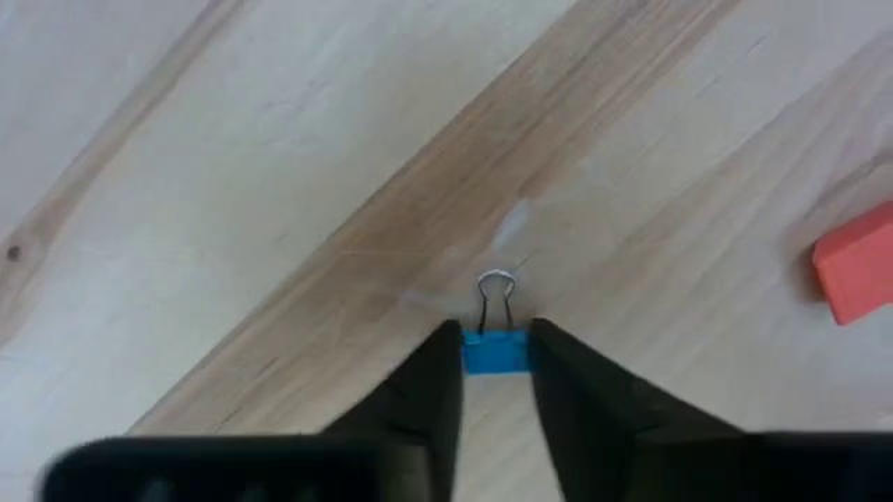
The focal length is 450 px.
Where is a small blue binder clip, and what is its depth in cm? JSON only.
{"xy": [494, 347], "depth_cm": 10.6}
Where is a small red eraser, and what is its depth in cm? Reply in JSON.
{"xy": [854, 250], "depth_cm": 10.1}
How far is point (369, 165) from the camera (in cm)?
9.4
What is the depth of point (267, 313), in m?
0.103
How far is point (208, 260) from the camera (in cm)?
9.8
